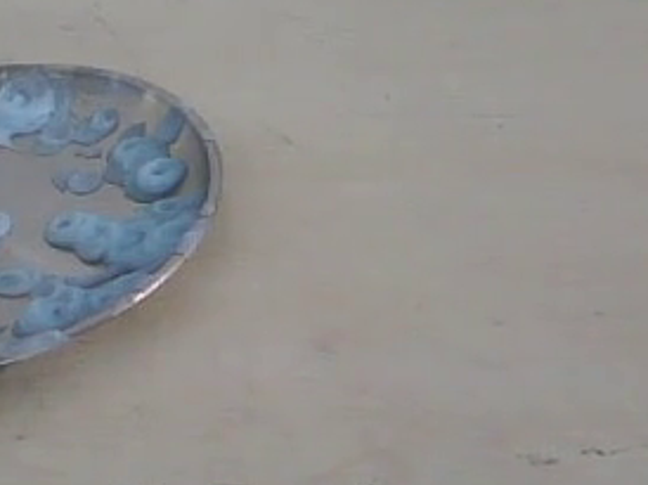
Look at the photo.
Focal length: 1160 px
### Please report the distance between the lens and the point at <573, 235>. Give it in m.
0.424 meters.

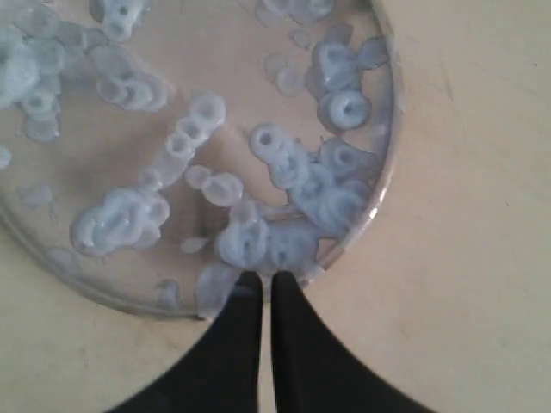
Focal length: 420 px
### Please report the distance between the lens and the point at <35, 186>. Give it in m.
0.197 meters.

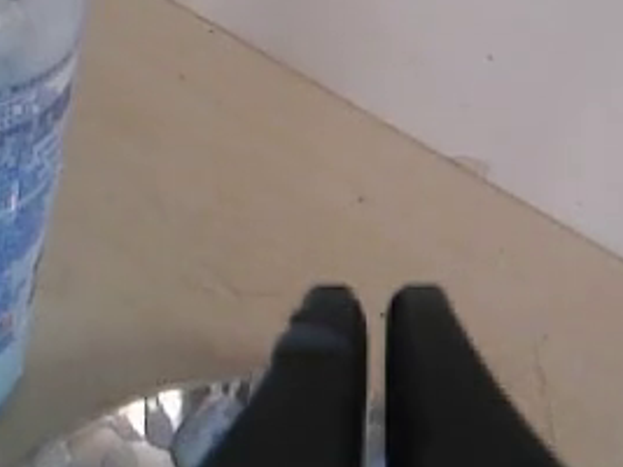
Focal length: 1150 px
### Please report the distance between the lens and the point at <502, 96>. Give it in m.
0.537 meters.

